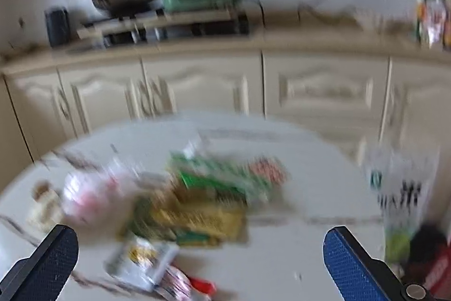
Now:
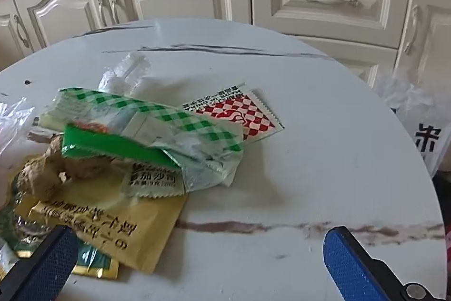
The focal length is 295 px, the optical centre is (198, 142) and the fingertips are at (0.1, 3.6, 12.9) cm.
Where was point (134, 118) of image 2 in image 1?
[216, 169]
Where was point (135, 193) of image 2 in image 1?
[219, 205]
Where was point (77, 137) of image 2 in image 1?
[192, 177]
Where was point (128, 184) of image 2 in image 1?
[215, 201]
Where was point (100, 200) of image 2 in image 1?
[201, 209]
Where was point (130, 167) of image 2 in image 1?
[215, 194]
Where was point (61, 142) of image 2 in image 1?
[179, 181]
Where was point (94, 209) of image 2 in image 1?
[199, 213]
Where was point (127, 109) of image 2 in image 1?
[211, 165]
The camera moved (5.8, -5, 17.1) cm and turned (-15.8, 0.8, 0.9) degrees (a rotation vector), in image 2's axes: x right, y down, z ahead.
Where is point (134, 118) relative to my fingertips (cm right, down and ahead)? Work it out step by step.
In image 1: (216, 169)
Lens distortion: small
Without the rotation = (216, 169) rotated by (15.8, -0.8, -0.9) degrees = (212, 87)
Disparity in x = 212 − 134 = 78 px
Pixels from centre = 212 − 198 = 14 px
Depth = (focal length × move right − pixels from centre × move ahead) ÷ disparity = (295 × 5.8 − 14 × 17.1) ÷ 78 = (1711 − 239.4) ÷ 78 = 1471.6 ÷ 78 = 18.9 cm
Right of the camera = (x − centre x) × depth ÷ focal length = (134 − 198) × 18.9 ÷ 295 = -4.1 cm
Down from the camera = (y − centre y) × depth ÷ focal length = (118 − 142) × 18.9 ÷ 295 = -1.5 cm
Offset = (right, down, depth) − fingertips = (-4.1, -1.5, 18.9) − (0.1, 3.6, 12.9) = (-4.2, -5.1, 6.0) cm
Would closing now pinch that exact spot? no
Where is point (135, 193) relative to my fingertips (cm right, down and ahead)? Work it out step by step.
In image 1: (219, 205)
Lens distortion: small
Without the rotation = (219, 205) rotated by (15.8, -0.8, -0.9) degrees = (215, 122)
Disparity in x = 215 − 135 = 80 px
Pixels from centre = 215 − 198 = 17 px
Depth = (focal length × move right − pixels from centre × move ahead) ÷ disparity = (295 × 5.8 − 17 × 17.1) ÷ 80 = (1711 − 290.7) ÷ 80 = 1420.3 ÷ 80 = 17.8 cm
Right of the camera ≈ -3.9 cm
Down from the camera ≈ 3.2 cm
Offset = (right, down, depth) − fingertips = (-3.9, 3.2, 17.8) − (0.1, 3.6, 12.9) = (-4.0, -0.4, 4.9) cm
Would closing now pinch that exact spot? no
